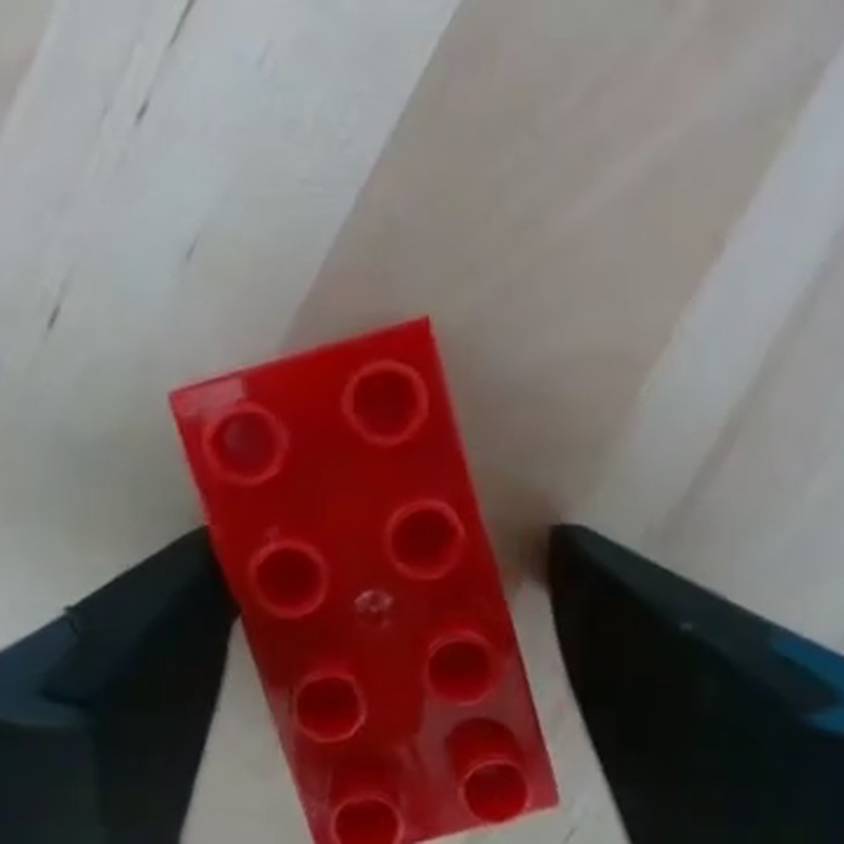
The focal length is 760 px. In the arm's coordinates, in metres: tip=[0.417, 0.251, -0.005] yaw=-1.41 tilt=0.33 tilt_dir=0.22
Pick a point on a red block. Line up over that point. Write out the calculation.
Red block: at (366, 584)
Spot straight below the gripper: (393, 562)
Gap right in the image ≈ -0.005 m
Gap up in the image ≈ 0.002 m
Image right, in the arm's axes = (cos(yaw), sin(yaw)) = (cos(-1.41), sin(-1.41)) = (0.160, -0.987)
Image up, in the arm's axes = (-sin(yaw), cos(yaw)) = (0.987, 0.160)
Move = gap right × image right + gap up × image up = -0.005 × (0.160, -0.987) + 0.002 × (0.987, 0.160) = (0.001, 0.005) m
Goal = tip + move = (0.417, 0.251) + (0.001, 0.005) = (0.418, 0.256) m
Distance to move = √(0.001² + 0.005²) = 0.005 m
Lined up already (within 0.02 m)? 0.005 < 0.02, so yes
